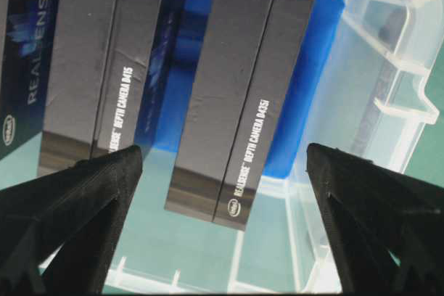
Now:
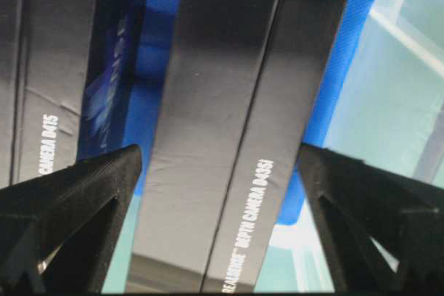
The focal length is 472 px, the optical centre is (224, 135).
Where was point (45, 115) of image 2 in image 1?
[125, 67]
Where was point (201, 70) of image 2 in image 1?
[225, 40]
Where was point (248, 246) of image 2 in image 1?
[252, 161]
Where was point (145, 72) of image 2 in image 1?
[181, 56]
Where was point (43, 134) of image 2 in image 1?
[122, 80]
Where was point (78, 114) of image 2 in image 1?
[146, 67]
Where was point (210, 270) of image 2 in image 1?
[226, 178]
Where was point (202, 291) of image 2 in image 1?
[219, 198]
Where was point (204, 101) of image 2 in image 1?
[226, 60]
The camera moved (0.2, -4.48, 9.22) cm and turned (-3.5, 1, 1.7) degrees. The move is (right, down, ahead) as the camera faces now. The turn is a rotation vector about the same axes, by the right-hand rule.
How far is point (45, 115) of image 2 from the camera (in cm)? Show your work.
In image 1: (125, 67)
Lens distortion: small
Without the rotation = (125, 67) rotated by (3.5, -1, -1.7) degrees = (113, 40)
Disparity in y = 40 − 115 = -75 px
Pixels from centre = 40 − 135 = -95 px
Depth = (focal length × move down − pixels from centre × move ahead) / disparity = (472 × (-4.48) − (-95) × 9.22) / (-75) = (-2114.56 − (-875.9)) / (-75) = -1238.66 / (-75) = 16.5 cm
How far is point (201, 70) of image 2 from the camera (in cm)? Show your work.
In image 1: (225, 40)
Lens distortion: small
Without the rotation = (225, 40) rotated by (3.5, -1, -1.7) degrees = (213, 10)
Disparity in y = 10 − 70 = -60 px
Pixels from centre = 10 − 135 = -125 px
Depth = (focal length × move down − pixels from centre × move ahead) / disparity = (472 × (-4.48) − (-125) × 9.22) / (-60) = (-2114.56 − (-1152.5)) / (-60) = -962.06 / (-60) = 16.0 cm
